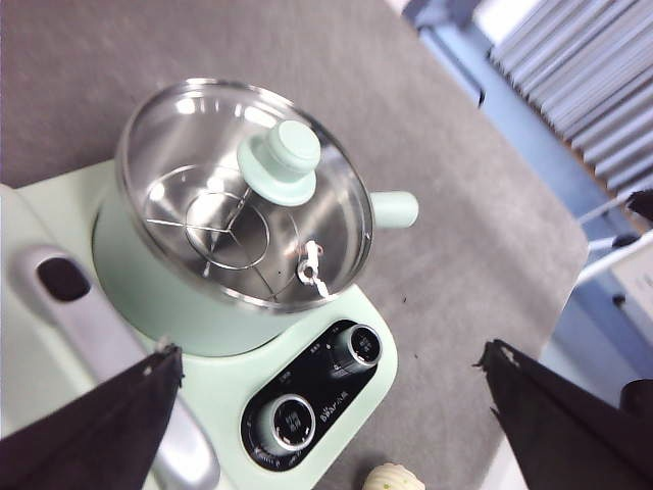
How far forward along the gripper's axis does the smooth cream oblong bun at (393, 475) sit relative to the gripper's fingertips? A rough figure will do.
17 cm
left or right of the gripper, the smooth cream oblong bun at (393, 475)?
right
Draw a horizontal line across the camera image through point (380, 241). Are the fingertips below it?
yes
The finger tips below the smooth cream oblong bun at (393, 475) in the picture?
no
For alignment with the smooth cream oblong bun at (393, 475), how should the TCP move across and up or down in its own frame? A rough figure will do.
5 cm to the right, 23 cm down
